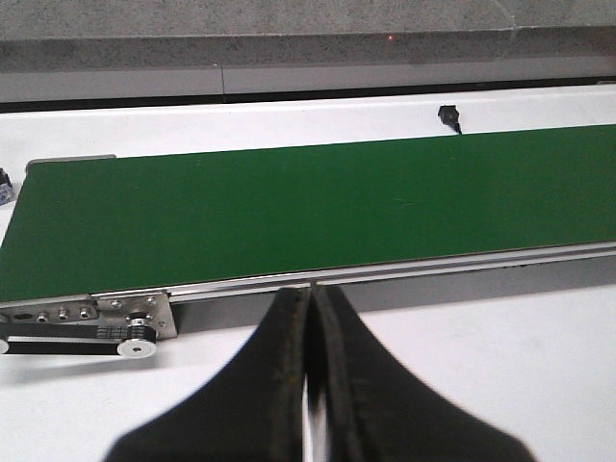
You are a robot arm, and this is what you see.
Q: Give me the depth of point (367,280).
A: 385 mm
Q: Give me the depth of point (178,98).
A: 620 mm
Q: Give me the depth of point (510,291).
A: 441 mm
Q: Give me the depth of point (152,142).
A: 566 mm
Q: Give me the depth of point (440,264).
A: 381 mm
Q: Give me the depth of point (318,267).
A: 369 mm
